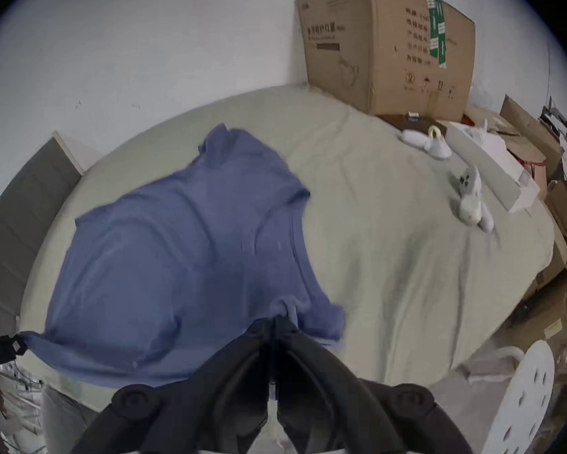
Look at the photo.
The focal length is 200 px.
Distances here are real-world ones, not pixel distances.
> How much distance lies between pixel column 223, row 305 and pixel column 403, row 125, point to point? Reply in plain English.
Estimated: 63.8 cm.
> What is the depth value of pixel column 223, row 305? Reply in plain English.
Around 21.3 cm.
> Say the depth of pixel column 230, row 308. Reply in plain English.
It's roughly 21.0 cm from the lens.
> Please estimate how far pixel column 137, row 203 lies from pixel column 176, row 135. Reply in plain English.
Just about 37.8 cm.
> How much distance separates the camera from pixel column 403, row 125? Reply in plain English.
Around 46.8 cm.
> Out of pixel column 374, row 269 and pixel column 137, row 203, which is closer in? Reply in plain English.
Pixel column 374, row 269 is closer to the camera.
